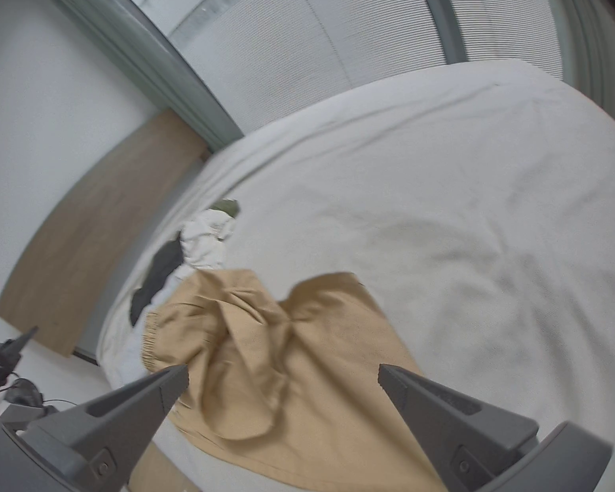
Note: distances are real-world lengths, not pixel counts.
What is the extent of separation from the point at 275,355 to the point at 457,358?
0.660ft

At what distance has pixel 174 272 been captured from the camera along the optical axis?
1.608 feet

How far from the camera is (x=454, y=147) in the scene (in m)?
0.34

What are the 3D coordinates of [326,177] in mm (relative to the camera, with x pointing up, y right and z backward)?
(155, 44, -460)

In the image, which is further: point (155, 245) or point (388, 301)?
point (155, 245)

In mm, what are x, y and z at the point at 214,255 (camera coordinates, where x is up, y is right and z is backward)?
(-21, -219, -452)

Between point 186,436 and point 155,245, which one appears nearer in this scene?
point 186,436

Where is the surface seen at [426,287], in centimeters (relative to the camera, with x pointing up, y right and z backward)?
(-4.7, 14.1, -22.3)

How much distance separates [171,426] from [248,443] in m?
0.19

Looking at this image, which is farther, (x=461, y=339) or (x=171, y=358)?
(x=171, y=358)

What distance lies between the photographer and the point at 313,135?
65.9 centimetres

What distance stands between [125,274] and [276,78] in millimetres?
1365

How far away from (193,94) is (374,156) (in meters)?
1.22

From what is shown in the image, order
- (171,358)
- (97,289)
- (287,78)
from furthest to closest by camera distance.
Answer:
(287,78)
(97,289)
(171,358)

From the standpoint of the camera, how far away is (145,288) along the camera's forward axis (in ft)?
1.66

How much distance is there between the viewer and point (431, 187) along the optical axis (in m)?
0.31

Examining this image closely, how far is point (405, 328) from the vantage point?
0.21 metres

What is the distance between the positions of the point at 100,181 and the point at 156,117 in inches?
22.80

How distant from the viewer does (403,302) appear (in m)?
0.23

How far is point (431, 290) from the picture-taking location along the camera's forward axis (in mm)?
218

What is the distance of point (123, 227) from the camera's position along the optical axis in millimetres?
749

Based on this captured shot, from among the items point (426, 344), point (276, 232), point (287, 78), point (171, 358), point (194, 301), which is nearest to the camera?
point (426, 344)

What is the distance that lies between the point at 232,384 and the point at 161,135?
1.39m
